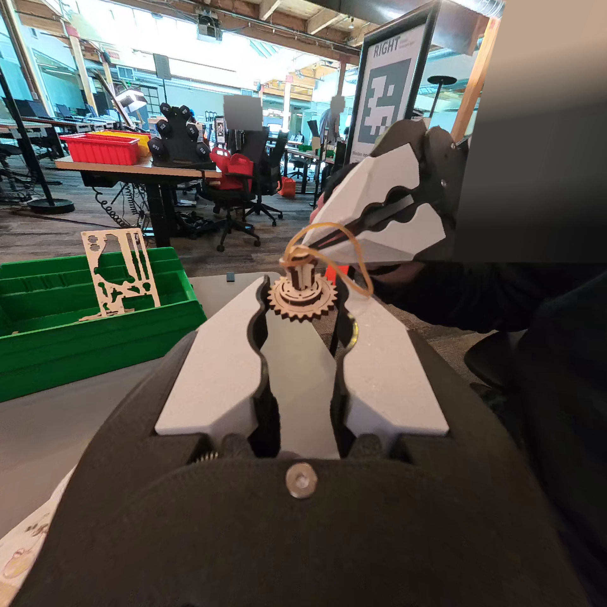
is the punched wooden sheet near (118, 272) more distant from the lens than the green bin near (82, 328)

yes

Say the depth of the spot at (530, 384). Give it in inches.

10.7 in

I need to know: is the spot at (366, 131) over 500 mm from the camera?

yes

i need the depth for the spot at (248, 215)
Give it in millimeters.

3433 mm

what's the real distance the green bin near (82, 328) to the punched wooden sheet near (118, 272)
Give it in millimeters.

207 mm

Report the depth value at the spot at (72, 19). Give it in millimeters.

4643 mm

